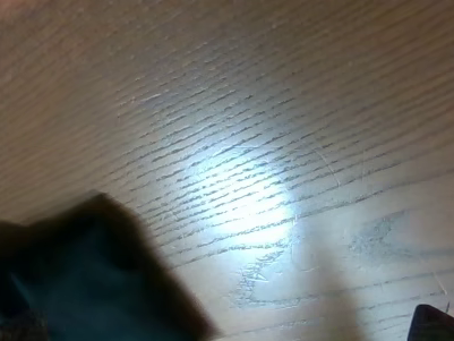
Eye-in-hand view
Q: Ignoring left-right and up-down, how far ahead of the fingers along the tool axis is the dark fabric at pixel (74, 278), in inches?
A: 4.4
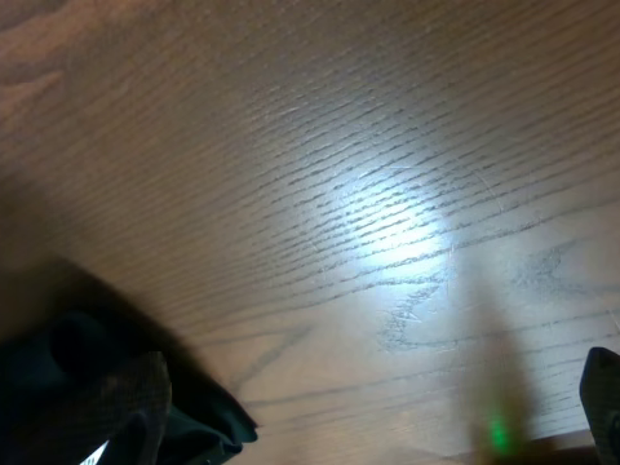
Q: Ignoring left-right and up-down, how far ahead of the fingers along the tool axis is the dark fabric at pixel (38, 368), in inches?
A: 5.1
